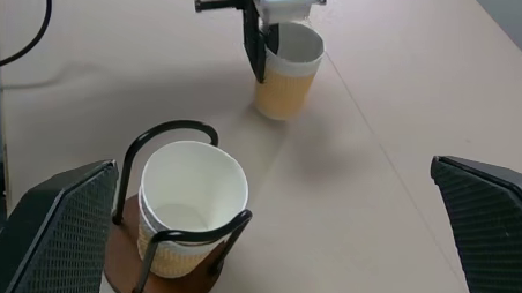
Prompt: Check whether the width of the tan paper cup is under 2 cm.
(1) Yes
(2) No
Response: (2)

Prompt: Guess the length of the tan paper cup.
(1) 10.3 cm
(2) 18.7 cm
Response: (1)

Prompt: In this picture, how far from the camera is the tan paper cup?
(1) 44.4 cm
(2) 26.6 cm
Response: (1)

